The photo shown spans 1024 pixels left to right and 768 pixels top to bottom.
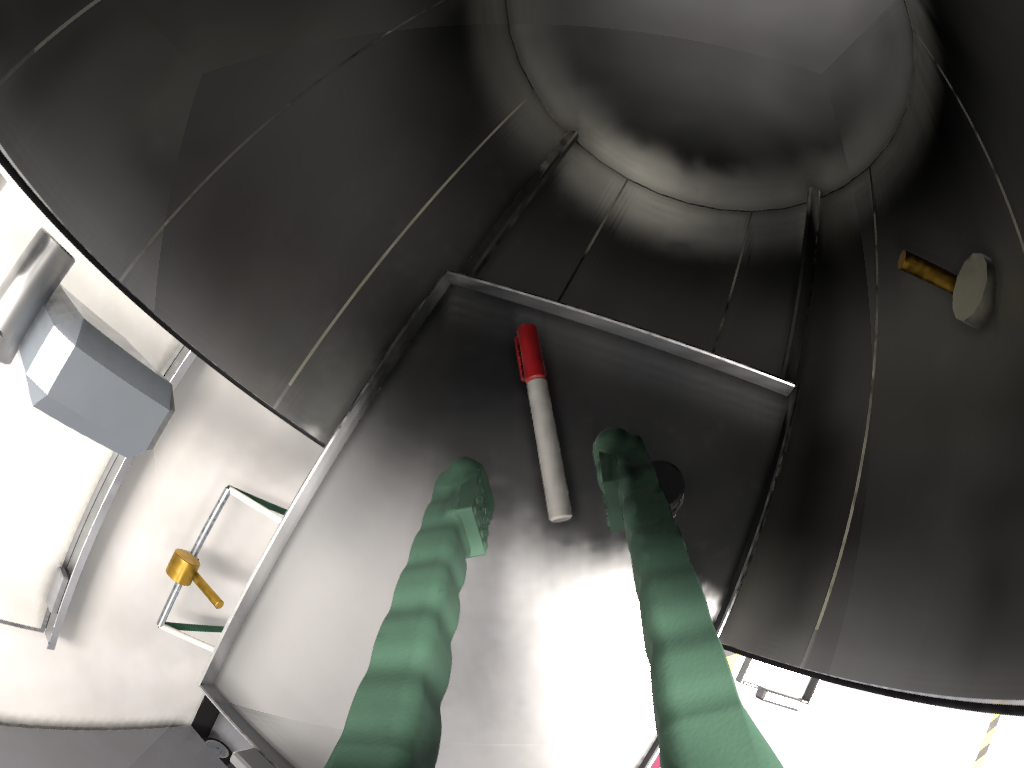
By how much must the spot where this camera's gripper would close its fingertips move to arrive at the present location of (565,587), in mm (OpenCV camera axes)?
(18, 78, 66)

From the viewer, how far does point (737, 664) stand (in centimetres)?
101.4

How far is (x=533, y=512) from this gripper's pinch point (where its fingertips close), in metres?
0.10

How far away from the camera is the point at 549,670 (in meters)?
0.21

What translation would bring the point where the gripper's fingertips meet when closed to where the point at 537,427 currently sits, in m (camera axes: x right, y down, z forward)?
(0.004, -0.009, 0.103)

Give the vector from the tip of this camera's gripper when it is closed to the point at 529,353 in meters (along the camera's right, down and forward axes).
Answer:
(0.000, -0.054, 0.126)

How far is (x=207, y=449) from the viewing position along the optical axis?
0.97 meters

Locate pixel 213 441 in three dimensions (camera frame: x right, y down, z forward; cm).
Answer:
(-75.4, 14.5, 98.4)

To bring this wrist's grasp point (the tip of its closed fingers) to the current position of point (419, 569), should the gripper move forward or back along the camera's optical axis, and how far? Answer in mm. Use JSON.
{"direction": "back", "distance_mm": 63}

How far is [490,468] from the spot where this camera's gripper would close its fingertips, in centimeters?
11.3

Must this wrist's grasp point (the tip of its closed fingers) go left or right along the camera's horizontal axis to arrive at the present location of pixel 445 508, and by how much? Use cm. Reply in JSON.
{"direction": "left", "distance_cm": 3.2}

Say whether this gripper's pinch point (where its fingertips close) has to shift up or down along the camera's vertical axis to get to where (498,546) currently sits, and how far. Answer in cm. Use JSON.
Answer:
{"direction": "down", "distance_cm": 5.9}

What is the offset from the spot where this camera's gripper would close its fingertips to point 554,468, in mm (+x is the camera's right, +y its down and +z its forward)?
(13, 13, 88)

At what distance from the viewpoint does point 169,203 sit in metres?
0.17

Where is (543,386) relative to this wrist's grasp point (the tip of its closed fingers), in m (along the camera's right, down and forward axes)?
(0.008, -0.033, 0.115)

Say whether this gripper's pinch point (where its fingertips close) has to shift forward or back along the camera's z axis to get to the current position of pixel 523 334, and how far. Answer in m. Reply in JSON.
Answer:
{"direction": "forward", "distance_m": 0.134}

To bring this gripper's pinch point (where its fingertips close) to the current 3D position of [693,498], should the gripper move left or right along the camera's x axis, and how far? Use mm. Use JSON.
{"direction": "right", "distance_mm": 93}

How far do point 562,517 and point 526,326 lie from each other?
12.9 centimetres
